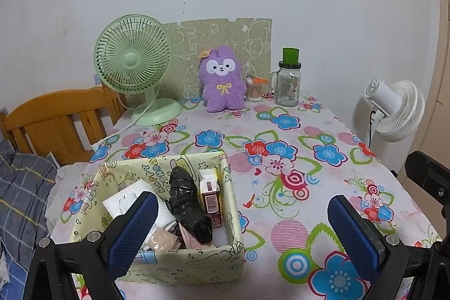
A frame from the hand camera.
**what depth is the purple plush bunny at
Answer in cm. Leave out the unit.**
60.8

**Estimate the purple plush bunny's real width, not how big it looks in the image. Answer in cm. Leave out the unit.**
12.0

